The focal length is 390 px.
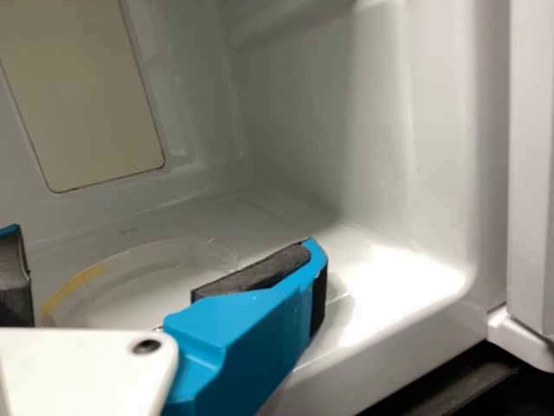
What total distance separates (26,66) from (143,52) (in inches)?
3.60

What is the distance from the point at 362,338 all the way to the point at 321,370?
22mm

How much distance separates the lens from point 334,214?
27.4 cm

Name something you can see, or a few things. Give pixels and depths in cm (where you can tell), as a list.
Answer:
- white incubator floor (389, 277): 19.6 cm
- clear petri dish (139, 269)

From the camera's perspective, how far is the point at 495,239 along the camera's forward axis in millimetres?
169

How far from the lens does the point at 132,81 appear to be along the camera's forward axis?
34.4 centimetres

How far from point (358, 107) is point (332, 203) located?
0.264ft

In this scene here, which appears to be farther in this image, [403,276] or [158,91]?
[158,91]

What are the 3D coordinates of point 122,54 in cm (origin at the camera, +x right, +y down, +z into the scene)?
(-13.0, -12.9, 33.7)

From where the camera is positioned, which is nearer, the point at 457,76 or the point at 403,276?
the point at 457,76

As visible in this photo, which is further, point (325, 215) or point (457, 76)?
point (325, 215)

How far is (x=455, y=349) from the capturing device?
183 millimetres

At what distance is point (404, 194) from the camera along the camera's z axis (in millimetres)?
199

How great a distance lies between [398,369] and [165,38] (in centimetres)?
31.7

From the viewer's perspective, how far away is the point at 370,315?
0.17 metres

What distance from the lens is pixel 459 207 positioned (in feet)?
0.55

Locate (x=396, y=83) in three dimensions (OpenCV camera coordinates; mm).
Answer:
(55, -55, 178)

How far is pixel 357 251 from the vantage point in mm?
230
